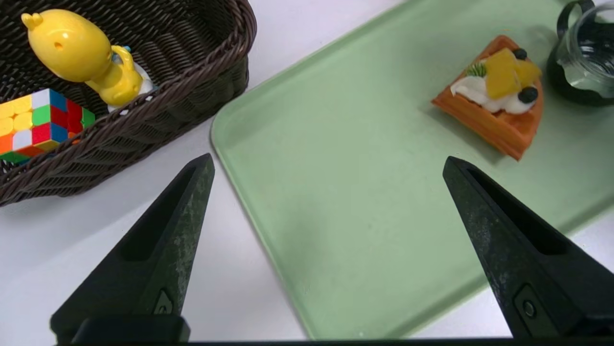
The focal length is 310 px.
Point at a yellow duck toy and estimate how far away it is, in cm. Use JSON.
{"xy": [71, 46], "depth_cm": 23.5}
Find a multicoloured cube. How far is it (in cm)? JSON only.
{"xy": [43, 119], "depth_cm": 27.8}
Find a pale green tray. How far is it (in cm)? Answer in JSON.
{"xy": [336, 141], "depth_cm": 30.6}
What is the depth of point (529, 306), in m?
0.077
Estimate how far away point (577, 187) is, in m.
0.256
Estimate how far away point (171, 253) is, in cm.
8.0
